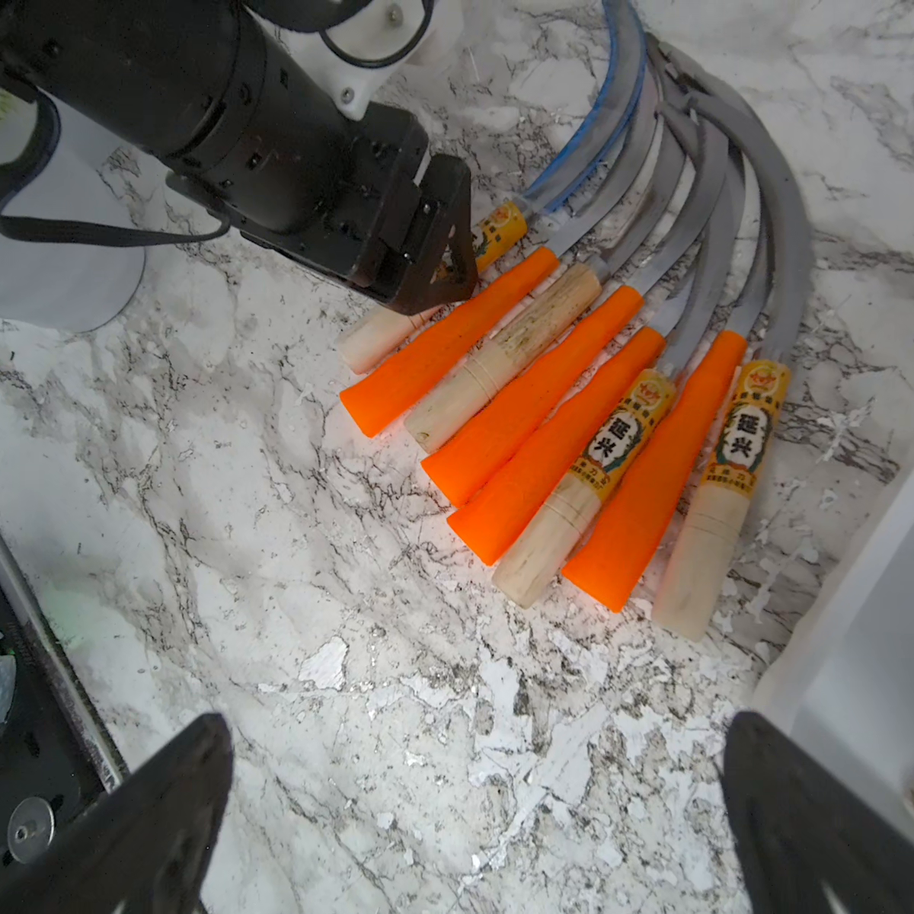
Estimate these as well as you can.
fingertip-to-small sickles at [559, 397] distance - 201 mm
